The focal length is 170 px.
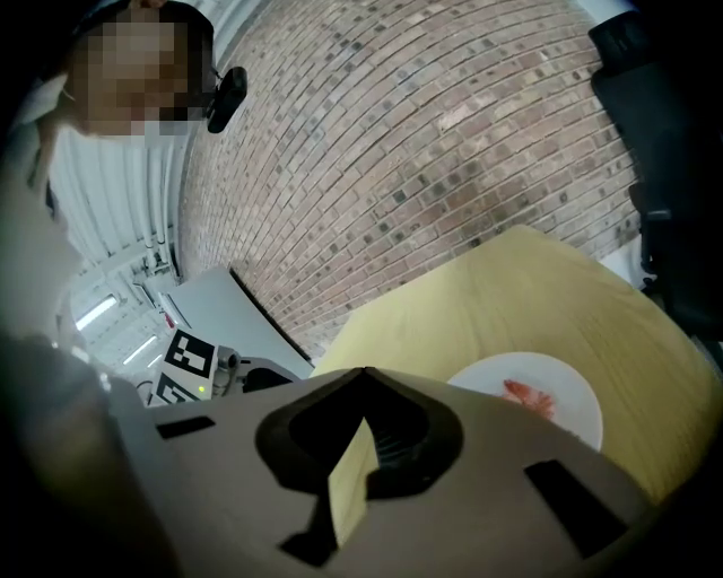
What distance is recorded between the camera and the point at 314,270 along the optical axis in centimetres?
91.0

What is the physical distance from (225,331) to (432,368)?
4.474 ft

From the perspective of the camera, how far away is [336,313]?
1020 millimetres

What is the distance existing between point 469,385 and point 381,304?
0.392 meters

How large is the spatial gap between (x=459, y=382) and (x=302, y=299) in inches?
41.48

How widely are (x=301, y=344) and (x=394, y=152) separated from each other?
1.499 meters

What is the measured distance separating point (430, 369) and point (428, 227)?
1.748 ft

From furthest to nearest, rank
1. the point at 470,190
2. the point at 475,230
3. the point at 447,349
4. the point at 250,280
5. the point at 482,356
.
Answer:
the point at 250,280
the point at 475,230
the point at 470,190
the point at 447,349
the point at 482,356

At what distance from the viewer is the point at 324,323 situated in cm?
111.3

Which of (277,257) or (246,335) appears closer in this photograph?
(277,257)

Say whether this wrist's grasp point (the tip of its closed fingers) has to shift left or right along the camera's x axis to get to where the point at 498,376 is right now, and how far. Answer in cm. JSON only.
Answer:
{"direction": "right", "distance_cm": 13.9}

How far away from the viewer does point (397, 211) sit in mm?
612

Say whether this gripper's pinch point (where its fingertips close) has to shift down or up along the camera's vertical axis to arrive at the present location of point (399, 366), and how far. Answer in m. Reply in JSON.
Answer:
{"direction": "down", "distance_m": 0.080}

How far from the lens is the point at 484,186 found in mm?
455

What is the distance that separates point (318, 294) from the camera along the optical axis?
99.4cm

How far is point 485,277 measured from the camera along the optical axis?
11.17 inches

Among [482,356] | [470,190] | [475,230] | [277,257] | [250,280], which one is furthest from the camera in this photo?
[250,280]

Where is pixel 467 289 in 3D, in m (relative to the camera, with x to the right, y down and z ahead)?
(0.199, 0.014, 0.296)

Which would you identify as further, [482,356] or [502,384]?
[482,356]

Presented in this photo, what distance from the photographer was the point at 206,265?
4.882ft

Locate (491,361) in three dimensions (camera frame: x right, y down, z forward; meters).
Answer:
(0.135, 0.083, 0.143)

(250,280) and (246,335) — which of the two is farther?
(250,280)

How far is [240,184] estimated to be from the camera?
0.803 metres

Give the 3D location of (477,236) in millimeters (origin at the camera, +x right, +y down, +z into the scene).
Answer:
(418, -169, 543)

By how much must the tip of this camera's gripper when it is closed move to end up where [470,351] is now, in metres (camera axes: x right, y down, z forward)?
(0.142, 0.034, 0.078)

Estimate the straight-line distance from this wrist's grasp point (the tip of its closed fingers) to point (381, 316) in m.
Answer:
0.352

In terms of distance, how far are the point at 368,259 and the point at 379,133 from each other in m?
0.502
